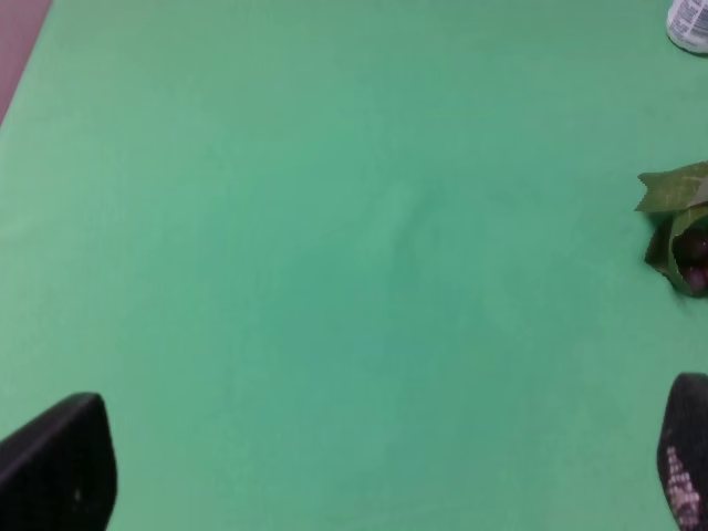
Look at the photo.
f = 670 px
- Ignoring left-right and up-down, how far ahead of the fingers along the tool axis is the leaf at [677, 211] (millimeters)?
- 261 mm
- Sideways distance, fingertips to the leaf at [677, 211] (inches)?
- right: 7.0 in
